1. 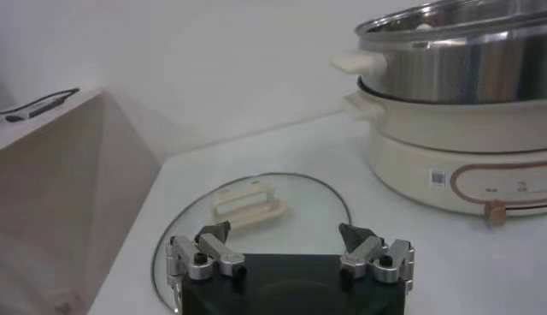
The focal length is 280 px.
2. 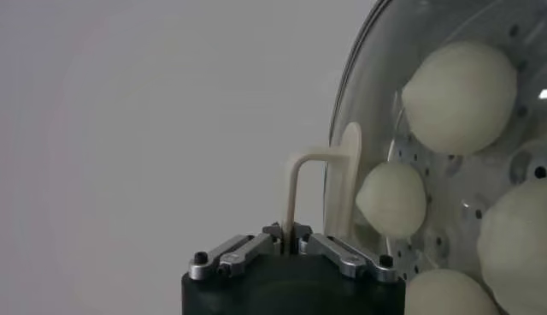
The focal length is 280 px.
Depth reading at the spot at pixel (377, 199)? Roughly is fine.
Approximately 25 cm.
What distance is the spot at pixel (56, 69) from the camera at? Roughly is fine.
I'd say 44 cm.
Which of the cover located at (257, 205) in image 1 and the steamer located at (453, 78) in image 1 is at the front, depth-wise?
The steamer is nearer the lens.
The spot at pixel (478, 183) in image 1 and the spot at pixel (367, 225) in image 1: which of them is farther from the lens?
That's the spot at pixel (367, 225) in image 1.
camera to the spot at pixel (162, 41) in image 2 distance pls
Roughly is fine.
Estimated at 45 cm.
